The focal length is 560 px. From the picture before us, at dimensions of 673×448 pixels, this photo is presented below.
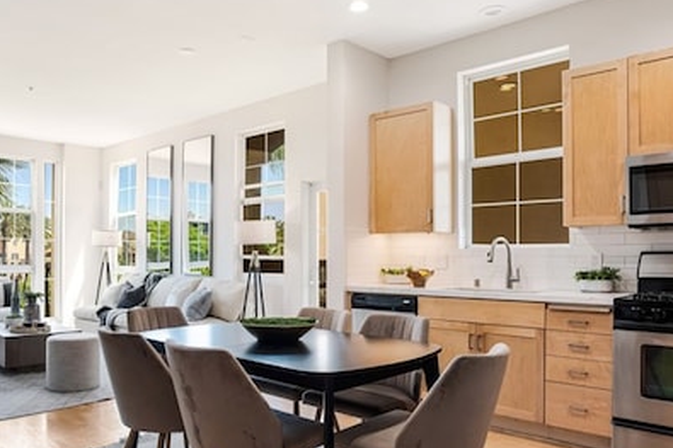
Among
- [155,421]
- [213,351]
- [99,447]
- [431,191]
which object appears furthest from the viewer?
[431,191]

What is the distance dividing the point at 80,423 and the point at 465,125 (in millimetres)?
3789

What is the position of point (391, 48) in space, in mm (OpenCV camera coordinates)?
(447, -1491, 4963)

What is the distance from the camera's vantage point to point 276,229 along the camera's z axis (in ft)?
20.9

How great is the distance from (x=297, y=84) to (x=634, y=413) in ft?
14.2

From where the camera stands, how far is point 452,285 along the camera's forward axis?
474 cm

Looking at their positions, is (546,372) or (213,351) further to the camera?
(546,372)

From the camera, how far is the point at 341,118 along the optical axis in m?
4.68

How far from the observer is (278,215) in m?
6.44

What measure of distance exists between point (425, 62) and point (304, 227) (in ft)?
6.90

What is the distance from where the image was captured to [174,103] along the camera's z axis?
666cm

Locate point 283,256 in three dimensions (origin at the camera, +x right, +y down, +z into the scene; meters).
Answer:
(-0.61, 0.37, 6.30)

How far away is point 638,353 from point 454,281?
1.62 metres

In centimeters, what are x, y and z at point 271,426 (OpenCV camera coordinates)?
(-24, 75, 202)

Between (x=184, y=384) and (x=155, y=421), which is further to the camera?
(x=155, y=421)

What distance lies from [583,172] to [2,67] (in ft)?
16.9

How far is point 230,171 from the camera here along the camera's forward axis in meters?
7.02

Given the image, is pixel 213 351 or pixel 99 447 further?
pixel 99 447

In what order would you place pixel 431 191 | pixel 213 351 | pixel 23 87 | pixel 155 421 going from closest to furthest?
pixel 213 351
pixel 155 421
pixel 431 191
pixel 23 87

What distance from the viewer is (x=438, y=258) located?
4831 mm

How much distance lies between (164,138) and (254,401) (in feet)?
22.1

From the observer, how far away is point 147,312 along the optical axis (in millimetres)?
3372

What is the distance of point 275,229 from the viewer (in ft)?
19.8
